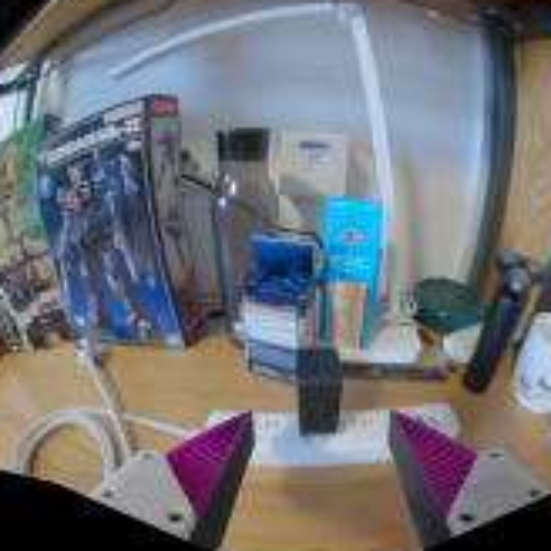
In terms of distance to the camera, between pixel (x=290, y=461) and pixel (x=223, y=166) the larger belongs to pixel (x=223, y=166).
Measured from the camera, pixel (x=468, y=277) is 450 mm away.
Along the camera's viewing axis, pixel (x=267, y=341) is 283 mm out.
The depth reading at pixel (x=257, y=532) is 155 mm.
